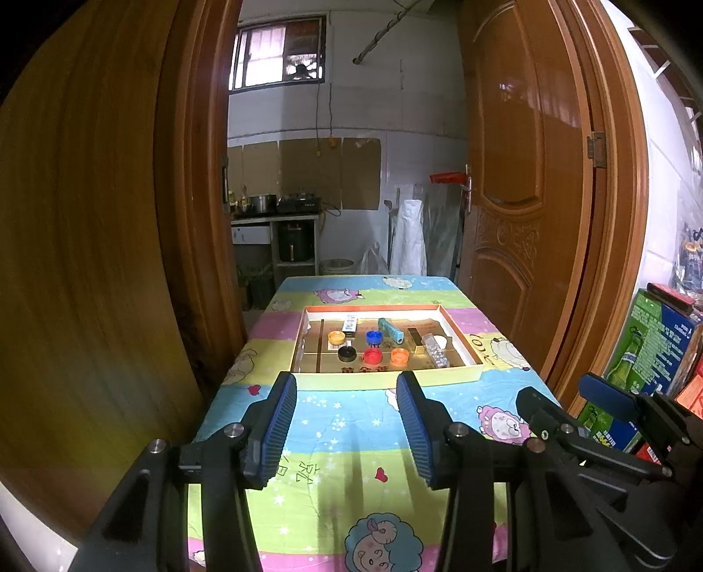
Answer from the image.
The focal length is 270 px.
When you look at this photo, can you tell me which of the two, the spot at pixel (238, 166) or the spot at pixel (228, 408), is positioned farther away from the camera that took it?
spot at pixel (238, 166)
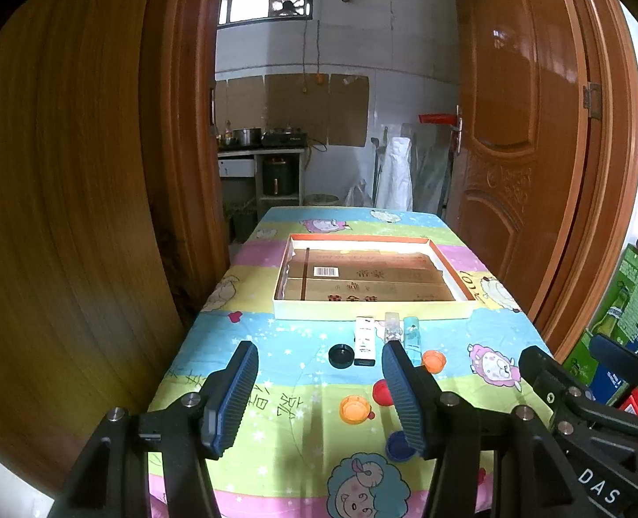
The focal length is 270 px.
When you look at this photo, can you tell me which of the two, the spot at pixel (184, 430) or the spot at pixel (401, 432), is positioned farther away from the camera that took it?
spot at pixel (401, 432)
